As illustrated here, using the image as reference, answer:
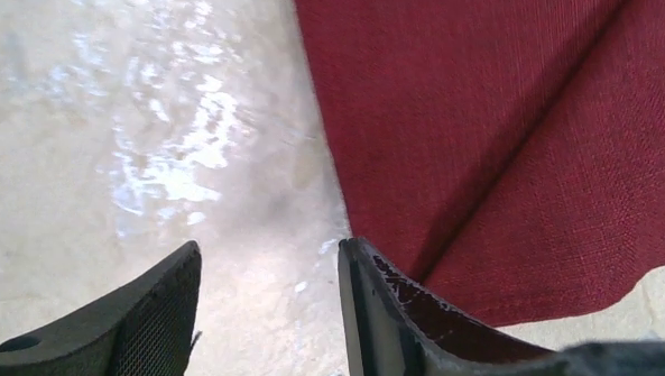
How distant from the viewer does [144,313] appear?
0.087 metres

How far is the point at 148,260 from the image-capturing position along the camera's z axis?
0.670 ft

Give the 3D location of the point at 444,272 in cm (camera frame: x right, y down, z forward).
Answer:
(4.2, 3.2, 18.6)

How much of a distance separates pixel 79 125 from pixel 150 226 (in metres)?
0.050

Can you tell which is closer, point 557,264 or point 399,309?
point 399,309

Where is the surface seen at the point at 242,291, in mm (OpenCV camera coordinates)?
(-39, 44, 208)

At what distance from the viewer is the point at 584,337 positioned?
0.689 feet

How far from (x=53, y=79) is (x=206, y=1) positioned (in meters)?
0.068

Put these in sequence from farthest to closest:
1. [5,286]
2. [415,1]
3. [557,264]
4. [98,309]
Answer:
[5,286]
[557,264]
[415,1]
[98,309]

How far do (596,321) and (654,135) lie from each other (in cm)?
8.3

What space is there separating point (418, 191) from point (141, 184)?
0.361 feet

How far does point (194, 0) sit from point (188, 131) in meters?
0.048

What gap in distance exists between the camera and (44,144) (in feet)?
0.610

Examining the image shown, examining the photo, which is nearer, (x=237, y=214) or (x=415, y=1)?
(x=415, y=1)

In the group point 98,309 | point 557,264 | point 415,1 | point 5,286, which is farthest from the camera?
point 5,286

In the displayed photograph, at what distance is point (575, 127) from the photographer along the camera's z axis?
167 mm

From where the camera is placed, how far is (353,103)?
173mm

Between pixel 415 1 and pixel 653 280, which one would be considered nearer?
pixel 415 1

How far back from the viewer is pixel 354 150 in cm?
17.9

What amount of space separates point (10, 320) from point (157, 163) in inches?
4.49

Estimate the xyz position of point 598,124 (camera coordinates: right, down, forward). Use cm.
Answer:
(8.9, -2.2, 16.6)

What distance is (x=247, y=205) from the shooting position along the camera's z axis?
193mm

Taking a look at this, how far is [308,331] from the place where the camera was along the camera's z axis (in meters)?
0.214
